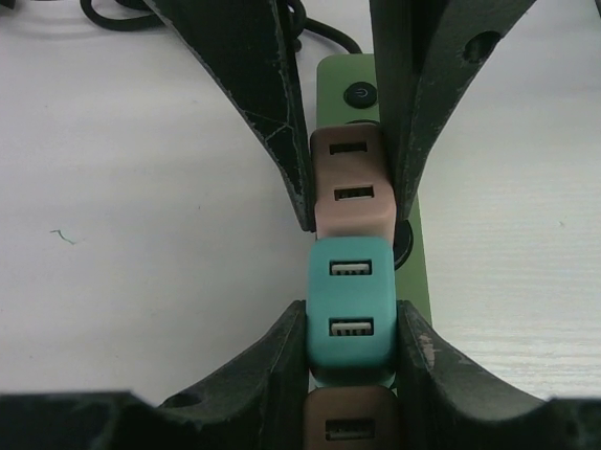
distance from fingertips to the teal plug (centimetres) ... 2.4
